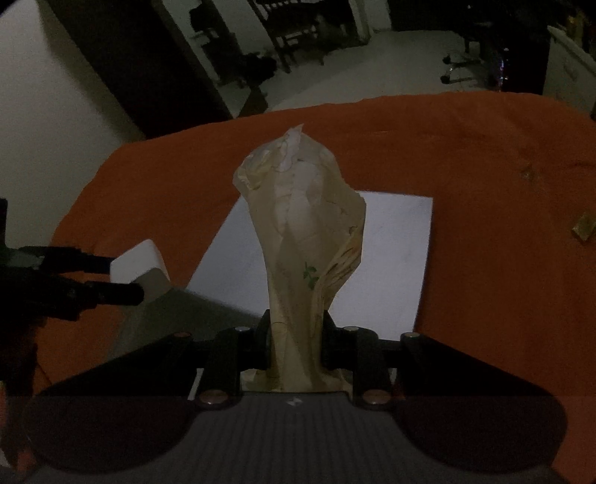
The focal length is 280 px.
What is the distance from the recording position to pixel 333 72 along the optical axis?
182.7 cm

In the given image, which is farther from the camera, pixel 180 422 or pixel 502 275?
pixel 502 275

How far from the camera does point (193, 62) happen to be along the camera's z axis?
1081 millimetres

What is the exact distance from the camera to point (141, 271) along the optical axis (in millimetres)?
209

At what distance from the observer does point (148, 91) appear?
1.190 m

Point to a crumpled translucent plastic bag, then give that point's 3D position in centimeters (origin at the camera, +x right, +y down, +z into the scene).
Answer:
[301, 208], at (0.1, -1.7, 9.4)

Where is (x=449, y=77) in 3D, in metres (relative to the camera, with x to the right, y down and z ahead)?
(0.918, -1.108, 1.284)

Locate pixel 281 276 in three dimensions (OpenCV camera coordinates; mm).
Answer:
(-6, 6, 94)

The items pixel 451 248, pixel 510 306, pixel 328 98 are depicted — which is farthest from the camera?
pixel 328 98

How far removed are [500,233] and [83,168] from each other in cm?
177.0

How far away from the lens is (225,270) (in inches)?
17.39

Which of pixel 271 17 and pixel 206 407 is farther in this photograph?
pixel 271 17

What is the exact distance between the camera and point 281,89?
195.2 cm

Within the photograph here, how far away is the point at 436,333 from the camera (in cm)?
30.8

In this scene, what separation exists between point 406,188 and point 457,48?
7.092 ft

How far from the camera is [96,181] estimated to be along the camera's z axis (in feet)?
3.159

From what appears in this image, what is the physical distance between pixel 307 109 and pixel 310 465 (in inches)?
30.15

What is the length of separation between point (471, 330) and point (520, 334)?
7.3cm
